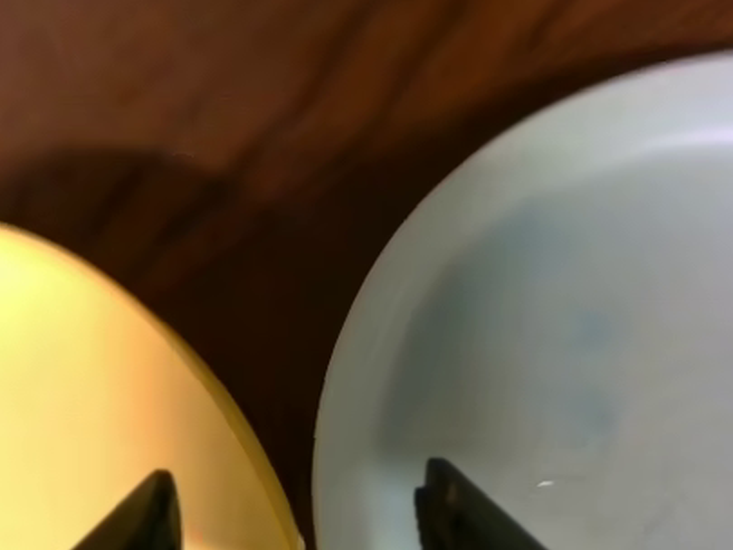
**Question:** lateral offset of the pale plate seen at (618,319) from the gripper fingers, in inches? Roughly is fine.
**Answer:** right 3 in

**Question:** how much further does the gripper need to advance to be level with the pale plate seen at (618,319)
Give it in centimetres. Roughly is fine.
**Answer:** 5 cm

